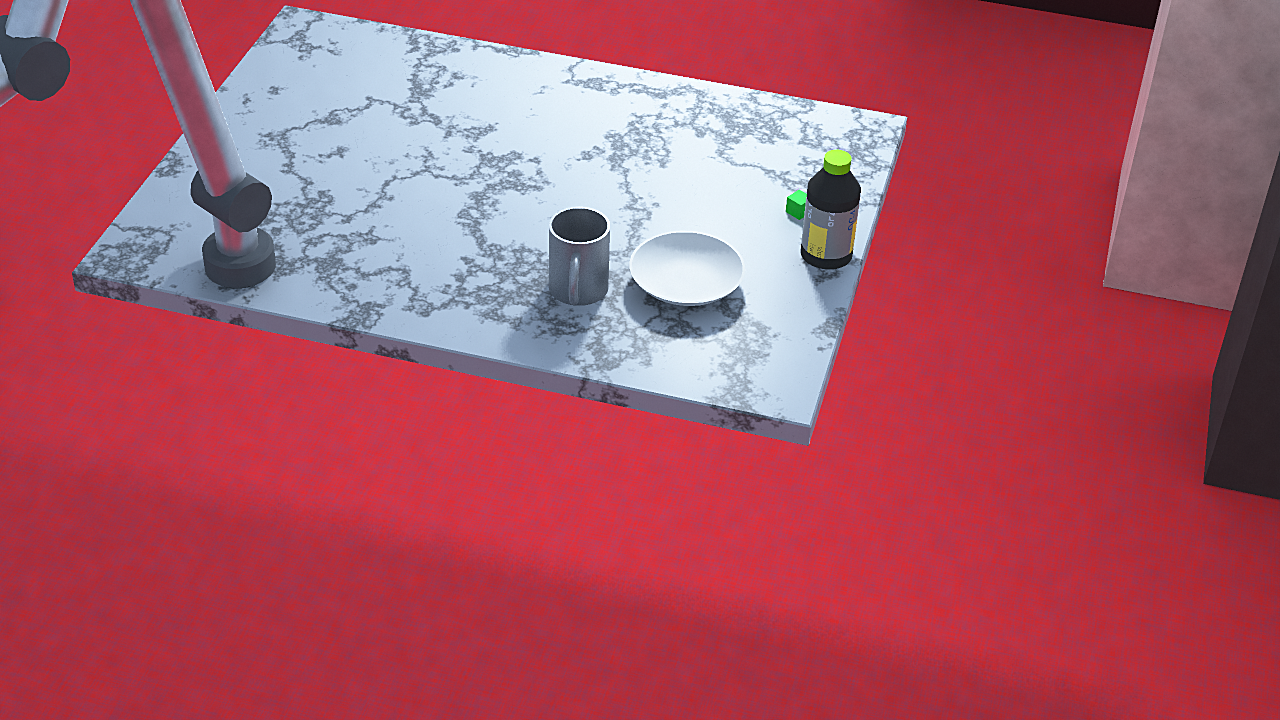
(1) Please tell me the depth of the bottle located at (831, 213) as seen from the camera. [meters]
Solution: ~2.21 m.
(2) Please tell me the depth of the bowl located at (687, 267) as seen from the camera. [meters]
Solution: ~2.25 m.
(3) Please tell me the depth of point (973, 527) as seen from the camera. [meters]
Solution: ~3.18 m.
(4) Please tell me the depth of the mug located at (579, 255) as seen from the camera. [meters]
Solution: ~2.14 m.
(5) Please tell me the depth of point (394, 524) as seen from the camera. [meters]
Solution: ~3.14 m.
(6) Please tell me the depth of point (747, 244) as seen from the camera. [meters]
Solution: ~2.29 m.
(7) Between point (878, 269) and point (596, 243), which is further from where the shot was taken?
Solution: Point (878, 269).
